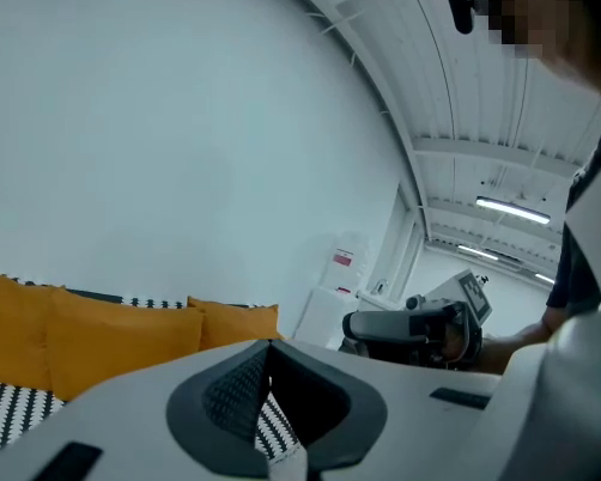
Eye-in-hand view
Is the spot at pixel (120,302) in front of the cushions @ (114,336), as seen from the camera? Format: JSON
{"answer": false}
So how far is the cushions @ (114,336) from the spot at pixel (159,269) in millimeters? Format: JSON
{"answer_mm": 354}
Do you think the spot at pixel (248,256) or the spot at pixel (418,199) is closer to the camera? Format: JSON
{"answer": "spot at pixel (248,256)"}
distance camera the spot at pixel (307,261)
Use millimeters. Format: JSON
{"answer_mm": 1325}
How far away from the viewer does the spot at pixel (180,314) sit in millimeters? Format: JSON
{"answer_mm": 529}
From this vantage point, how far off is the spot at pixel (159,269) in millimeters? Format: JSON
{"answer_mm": 624}
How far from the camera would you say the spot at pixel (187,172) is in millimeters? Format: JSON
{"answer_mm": 641}
